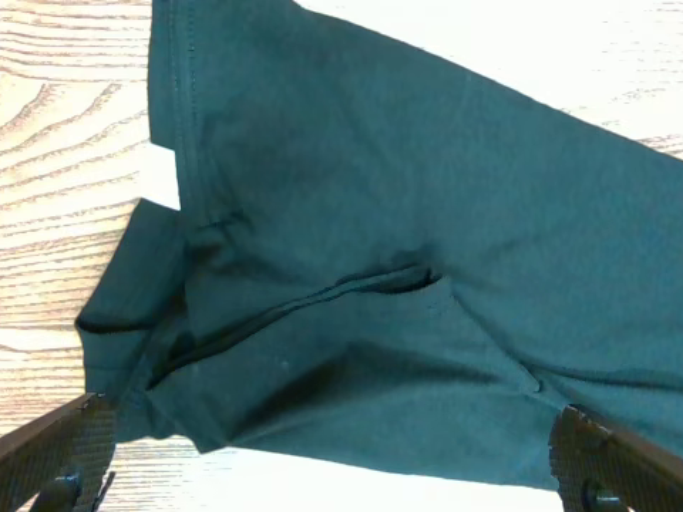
The 3D distance between pixel x=525, y=443 and pixel x=522, y=167 comes to 0.154 metres.
Measured from the camera, pixel x=522, y=167 is 0.236 metres away.
From the viewpoint of this photo, pixel x=419, y=188 is 0.232 metres away.
The scene depth at pixel x=623, y=252 is 0.247 metres.
The direct distance between pixel x=419, y=188 and pixel x=623, y=252 works out to 0.117 metres.
The camera sees pixel x=150, y=258 at a depth of 0.232 metres.
A string stretched from pixel x=168, y=273 to pixel x=611, y=177 would measure 0.235 metres.
The depth of pixel x=168, y=273 is 0.234 metres.
